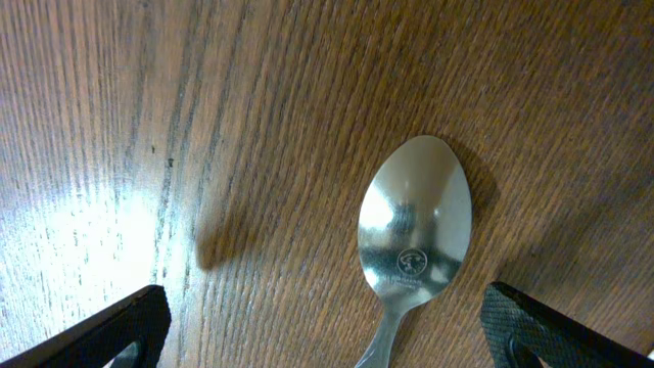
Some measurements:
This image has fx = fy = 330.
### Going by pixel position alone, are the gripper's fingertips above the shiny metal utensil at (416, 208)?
Nope.

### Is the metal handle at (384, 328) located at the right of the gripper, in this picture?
yep

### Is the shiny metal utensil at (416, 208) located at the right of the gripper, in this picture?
yep

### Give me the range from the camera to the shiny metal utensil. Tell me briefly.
Roughly 3.3in.

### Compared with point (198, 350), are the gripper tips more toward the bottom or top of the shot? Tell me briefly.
The gripper tips are nearer the top of the shot than point (198, 350).

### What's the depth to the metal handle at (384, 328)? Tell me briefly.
It's 3.5in away.

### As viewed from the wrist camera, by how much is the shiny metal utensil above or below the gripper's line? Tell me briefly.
1.2in up relative to the gripper axis.

